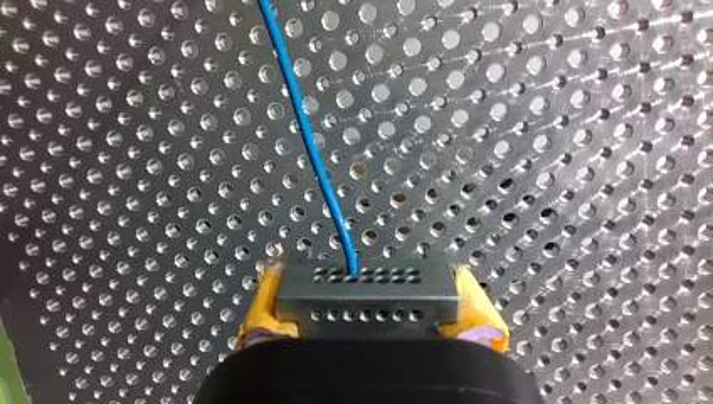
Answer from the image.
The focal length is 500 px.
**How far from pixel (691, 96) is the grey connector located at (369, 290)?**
A string stretched from the grey connector located at (369, 290) to pixel (691, 96) would measure 22.9 cm.

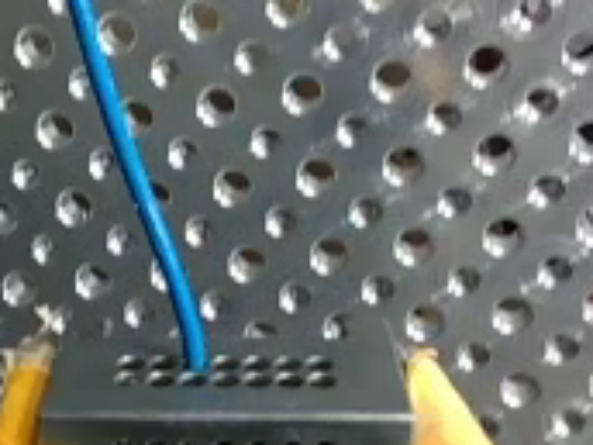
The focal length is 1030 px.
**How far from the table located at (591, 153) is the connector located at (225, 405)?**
A string stretched from the connector located at (225, 405) to the table located at (591, 153) would measure 14.8 cm.

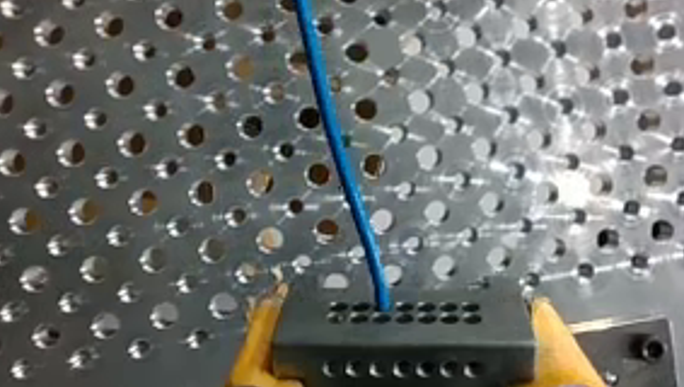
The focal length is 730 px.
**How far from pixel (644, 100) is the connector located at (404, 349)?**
A string stretched from the connector located at (404, 349) to pixel (644, 100) would measure 18.7 cm.

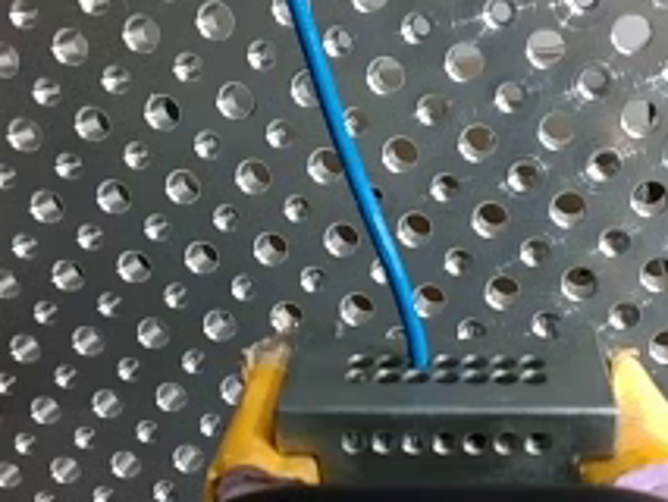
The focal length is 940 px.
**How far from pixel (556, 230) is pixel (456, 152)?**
A string stretched from pixel (456, 152) to pixel (556, 230) would measure 3.2 cm.

